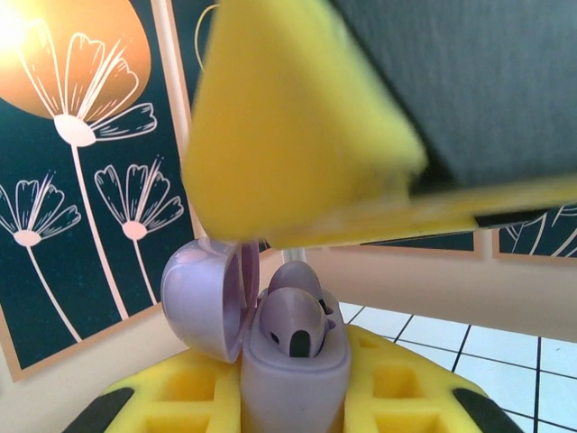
<question>How far away does the open lilac case at (294, 374) sit from the point where this was shot?</question>
<answer>about 5.7 cm</answer>
<question>From this vantage point, how far off is the spot at pixel (107, 149)?</question>
<answer>about 54.3 cm</answer>
<question>Which of these is closer to the viewer: the lilac earbud at (296, 326) or the spot at pixel (135, 306)?</question>
<answer>the lilac earbud at (296, 326)</answer>
<question>Identify the one closer to the camera: the spot at pixel (237, 269) or the spot at pixel (542, 399).</question>
<answer>the spot at pixel (237, 269)</answer>
<question>how far between the open lilac case at (294, 374) and the lilac earbud at (296, 326)</question>
<answer>about 0.8 cm</answer>
